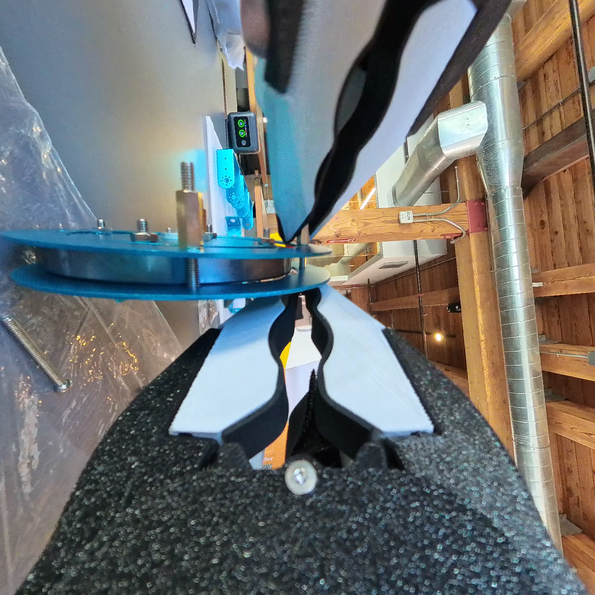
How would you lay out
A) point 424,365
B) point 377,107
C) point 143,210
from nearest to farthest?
1. point 424,365
2. point 377,107
3. point 143,210

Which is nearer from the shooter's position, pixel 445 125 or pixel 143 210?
pixel 143 210

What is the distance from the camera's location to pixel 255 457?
0.207 metres

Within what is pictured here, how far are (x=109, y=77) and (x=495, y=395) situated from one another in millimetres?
3443

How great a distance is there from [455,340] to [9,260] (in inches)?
195.03

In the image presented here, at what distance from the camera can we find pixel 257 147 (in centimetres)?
61.0

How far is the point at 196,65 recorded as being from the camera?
37.3cm

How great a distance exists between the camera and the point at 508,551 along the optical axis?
0.041 metres

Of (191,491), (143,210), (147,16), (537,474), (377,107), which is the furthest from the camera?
(537,474)

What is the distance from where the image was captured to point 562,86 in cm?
248.0

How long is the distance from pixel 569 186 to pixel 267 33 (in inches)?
141.54

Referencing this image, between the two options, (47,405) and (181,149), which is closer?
(47,405)

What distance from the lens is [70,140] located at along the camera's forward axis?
0.136 metres

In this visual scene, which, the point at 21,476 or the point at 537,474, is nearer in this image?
the point at 21,476

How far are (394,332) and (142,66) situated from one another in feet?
0.897

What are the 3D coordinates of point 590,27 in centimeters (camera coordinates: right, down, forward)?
(243.0, -223.1, 224.4)

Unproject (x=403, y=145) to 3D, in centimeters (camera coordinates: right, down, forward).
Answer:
(173.3, -246.0, 442.7)

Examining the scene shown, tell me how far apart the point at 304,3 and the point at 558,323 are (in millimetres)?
3579

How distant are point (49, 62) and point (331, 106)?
0.134 meters

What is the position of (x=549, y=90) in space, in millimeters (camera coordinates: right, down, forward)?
(2431, -1986, 2599)

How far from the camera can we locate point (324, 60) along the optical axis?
8.3 cm

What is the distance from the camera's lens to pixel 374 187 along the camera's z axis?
447.2 cm

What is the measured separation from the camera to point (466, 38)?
0.318 ft
